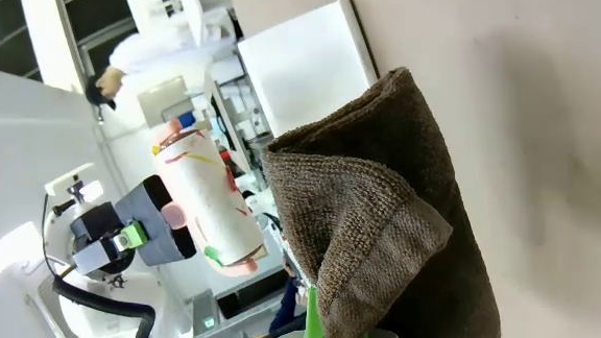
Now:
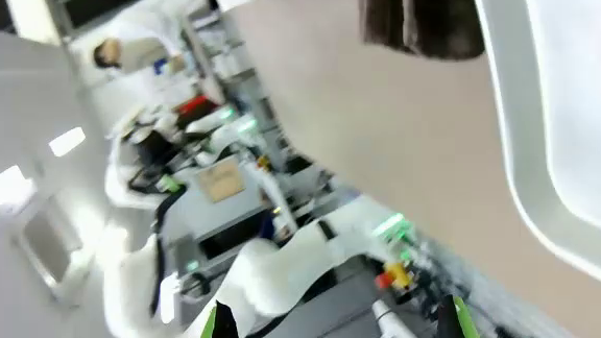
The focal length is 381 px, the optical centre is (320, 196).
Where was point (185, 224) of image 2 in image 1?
[202, 281]
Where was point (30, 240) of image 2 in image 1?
[45, 299]
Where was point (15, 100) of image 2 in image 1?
[34, 150]
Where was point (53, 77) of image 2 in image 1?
[75, 127]
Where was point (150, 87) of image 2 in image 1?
hidden
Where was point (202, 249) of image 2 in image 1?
[220, 308]
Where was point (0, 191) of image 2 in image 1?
[15, 246]
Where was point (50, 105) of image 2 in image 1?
[71, 157]
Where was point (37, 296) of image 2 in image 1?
out of view
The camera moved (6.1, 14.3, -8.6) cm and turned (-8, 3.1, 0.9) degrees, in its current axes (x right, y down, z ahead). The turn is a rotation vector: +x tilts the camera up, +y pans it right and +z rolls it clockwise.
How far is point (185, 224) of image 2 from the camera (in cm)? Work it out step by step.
Same point in image 1: (202, 281)
Lens distortion: too large to triangulate
Depth ≈ 527.4 cm
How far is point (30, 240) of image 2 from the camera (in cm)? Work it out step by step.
Same point in image 1: (45, 299)
Lens distortion: too large to triangulate
Depth ≈ 225.8 cm
